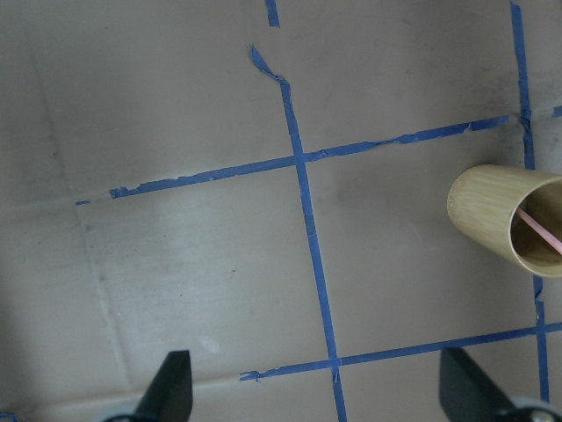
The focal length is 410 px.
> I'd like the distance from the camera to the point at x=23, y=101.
42.6 cm.
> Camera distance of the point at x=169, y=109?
42.4 cm.
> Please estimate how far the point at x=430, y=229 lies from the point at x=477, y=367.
32.8 cm.
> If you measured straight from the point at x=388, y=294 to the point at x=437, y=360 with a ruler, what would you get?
9.9 cm.
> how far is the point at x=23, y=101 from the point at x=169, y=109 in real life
15.5 cm.
